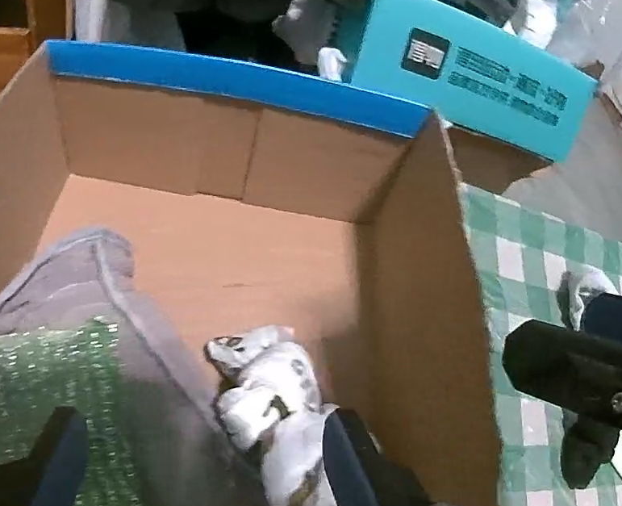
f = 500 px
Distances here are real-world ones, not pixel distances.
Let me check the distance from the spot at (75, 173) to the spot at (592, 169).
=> 148.1 centimeters
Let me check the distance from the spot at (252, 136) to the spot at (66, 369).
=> 17.3 centimeters
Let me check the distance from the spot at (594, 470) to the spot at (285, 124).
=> 32.2 centimeters
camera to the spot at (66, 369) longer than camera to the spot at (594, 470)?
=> no
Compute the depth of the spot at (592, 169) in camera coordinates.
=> 134.1 centimeters
